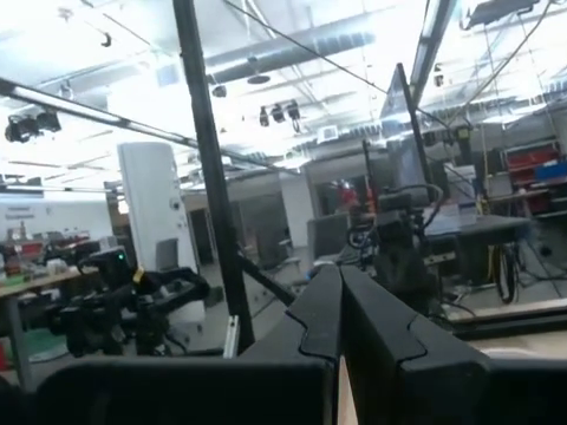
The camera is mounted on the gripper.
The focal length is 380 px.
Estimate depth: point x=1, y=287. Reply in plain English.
Point x=1, y=287 sits 2.93 metres from the camera.
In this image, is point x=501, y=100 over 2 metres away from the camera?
yes
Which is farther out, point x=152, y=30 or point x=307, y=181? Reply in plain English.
Of point x=152, y=30 and point x=307, y=181, the more remote from the camera is point x=307, y=181.
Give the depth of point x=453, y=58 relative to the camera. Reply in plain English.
Point x=453, y=58 has a depth from the camera of 3.93 metres.
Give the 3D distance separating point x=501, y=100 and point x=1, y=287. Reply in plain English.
In the real scene, point x=501, y=100 and point x=1, y=287 are separated by 4.78 metres, point to point.
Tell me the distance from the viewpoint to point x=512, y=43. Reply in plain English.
In this image, the depth of point x=512, y=43 is roughly 3.73 metres.
